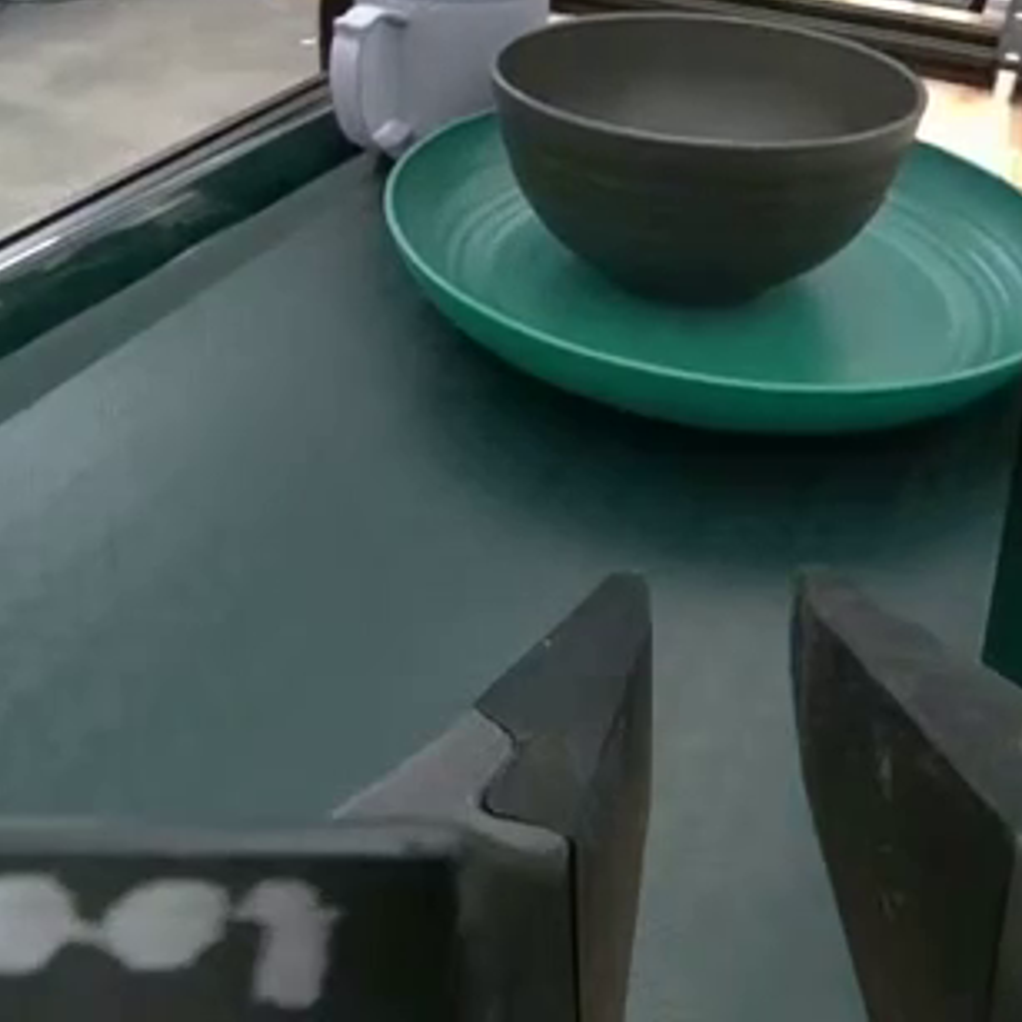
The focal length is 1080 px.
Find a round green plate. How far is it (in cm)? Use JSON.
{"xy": [917, 321], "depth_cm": 40.1}
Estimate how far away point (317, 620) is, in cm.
26.6
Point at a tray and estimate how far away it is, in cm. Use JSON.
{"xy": [104, 540], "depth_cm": 28.3}
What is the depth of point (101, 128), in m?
2.531
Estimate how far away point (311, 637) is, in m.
0.261
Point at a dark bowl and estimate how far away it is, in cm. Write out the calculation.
Pixel: (674, 204)
Edge pixels: (503, 133), (889, 185)
Apparent size = √((889 - 503)² + (185 - 133)²) = 389 px
True size ≈ 12.4 cm
Distance = focal length × true size / apparent size = 1080 × 12.4 / 389 = 34.4 cm
